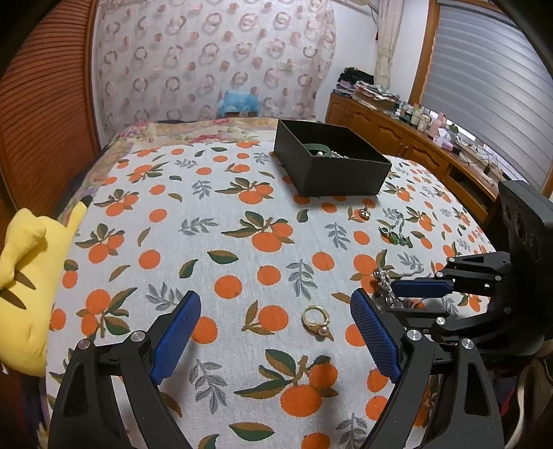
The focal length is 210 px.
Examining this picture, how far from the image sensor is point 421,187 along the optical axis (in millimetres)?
351

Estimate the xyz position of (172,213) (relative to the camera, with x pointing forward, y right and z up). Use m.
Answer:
(0.205, -0.110, 0.022)

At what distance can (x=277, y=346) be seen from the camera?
0.134m

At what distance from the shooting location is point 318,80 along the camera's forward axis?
1.738 m

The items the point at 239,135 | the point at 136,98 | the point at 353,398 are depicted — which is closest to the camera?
the point at 353,398

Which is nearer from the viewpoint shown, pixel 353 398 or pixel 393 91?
pixel 353 398

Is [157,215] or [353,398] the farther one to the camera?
[157,215]

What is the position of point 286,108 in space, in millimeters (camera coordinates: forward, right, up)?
(1903, 104, 1296)

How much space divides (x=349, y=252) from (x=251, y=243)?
0.319 feet

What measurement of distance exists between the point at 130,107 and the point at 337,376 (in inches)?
90.40

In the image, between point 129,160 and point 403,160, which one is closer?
point 129,160

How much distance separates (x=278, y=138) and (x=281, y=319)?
259 mm

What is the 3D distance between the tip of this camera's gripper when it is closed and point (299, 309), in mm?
39

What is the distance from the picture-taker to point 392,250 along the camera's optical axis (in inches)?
8.49

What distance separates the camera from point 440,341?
0.099 meters

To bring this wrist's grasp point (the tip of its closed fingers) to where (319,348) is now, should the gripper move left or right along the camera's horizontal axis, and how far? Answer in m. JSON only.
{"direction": "right", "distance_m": 0.031}

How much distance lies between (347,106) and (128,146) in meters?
1.937

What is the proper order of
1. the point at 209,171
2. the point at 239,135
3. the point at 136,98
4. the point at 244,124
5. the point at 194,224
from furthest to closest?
1. the point at 136,98
2. the point at 244,124
3. the point at 239,135
4. the point at 209,171
5. the point at 194,224

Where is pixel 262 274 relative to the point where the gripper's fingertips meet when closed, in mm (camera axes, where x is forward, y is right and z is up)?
(43, -11, 2)

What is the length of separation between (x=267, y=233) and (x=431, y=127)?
5.845 feet

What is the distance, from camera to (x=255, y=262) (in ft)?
0.592

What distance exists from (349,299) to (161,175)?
268 mm

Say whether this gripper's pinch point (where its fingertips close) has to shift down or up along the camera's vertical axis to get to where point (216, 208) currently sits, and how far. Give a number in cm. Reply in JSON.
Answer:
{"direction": "up", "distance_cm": 6.3}

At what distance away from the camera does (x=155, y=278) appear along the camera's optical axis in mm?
153

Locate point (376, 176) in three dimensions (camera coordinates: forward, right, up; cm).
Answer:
(25.6, 13.5, 7.9)

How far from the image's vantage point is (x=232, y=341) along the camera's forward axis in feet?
0.432

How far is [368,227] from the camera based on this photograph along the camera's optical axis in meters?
0.236
